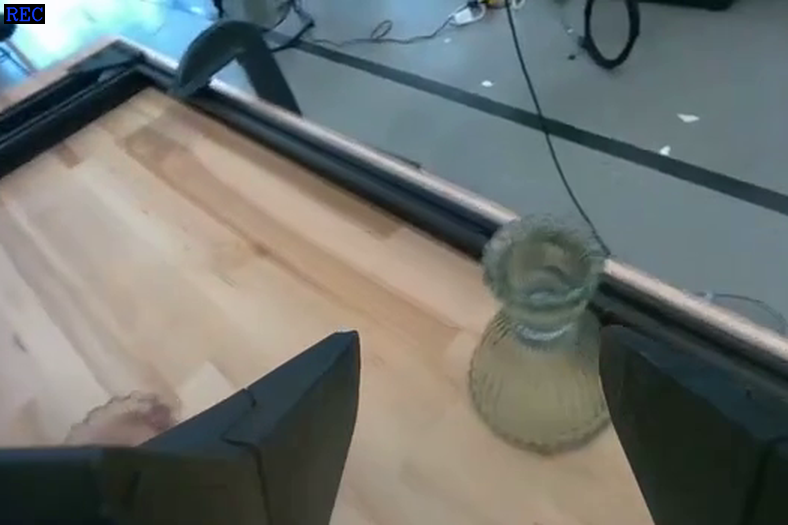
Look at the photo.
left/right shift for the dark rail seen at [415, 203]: 25 millimetres left
